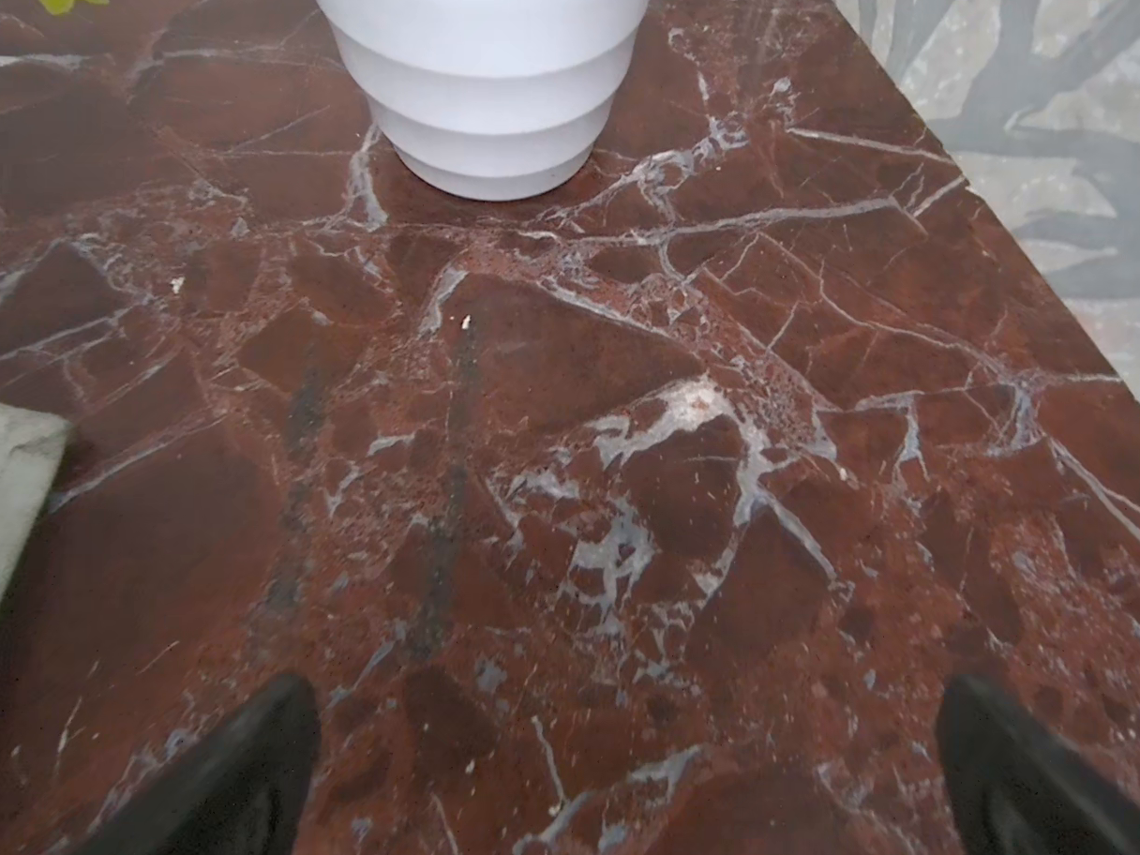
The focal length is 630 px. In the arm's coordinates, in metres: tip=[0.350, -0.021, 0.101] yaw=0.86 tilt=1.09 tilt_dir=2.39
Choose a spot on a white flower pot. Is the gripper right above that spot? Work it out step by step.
White flower pot: at (478, 2)
Where the gripper would land: (596, 756)
Offset right in the picture ≈ -0.044 m
Offset up in the picture ≈ 0.161 m
Picture right, in the arm's axes = (cos(yaw), sin(yaw)) = (cos(0.86), sin(0.86)) = (0.652, 0.758)
Picture up, in the arm's axes = (-sin(yaw), cos(yaw)) = (-0.758, 0.652)
Move = offset right × picture right + offset up × picture up = -0.044 × (0.652, 0.758) + 0.161 × (-0.758, 0.652) = (-0.151, 0.072) m
Goal = tip + move = (0.350, -0.021) + (-0.151, 0.072) = (0.199, 0.051) m
Distance to move = √((-0.151)² + 0.072²) = 0.167 m
Lined up (within 0.02 m)? 0.167 ≥ 0.02, so no
